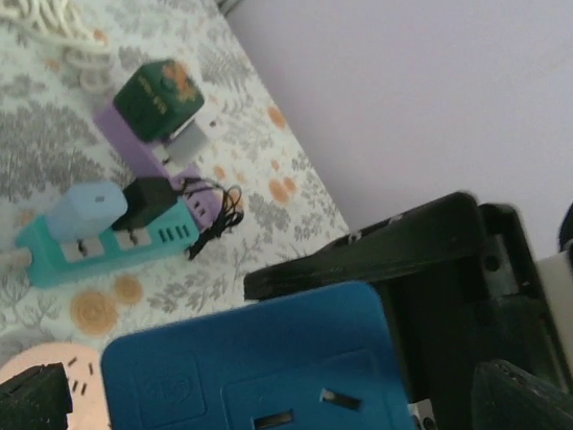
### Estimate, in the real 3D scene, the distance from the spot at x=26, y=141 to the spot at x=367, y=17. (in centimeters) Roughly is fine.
Approximately 58cm

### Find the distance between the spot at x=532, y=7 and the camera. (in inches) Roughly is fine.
Approximately 26in

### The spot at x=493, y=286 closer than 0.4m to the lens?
Yes

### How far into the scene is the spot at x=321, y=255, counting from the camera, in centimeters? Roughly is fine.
Approximately 14cm

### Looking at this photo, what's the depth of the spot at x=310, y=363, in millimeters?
Approximately 91mm

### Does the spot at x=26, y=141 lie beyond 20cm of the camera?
Yes

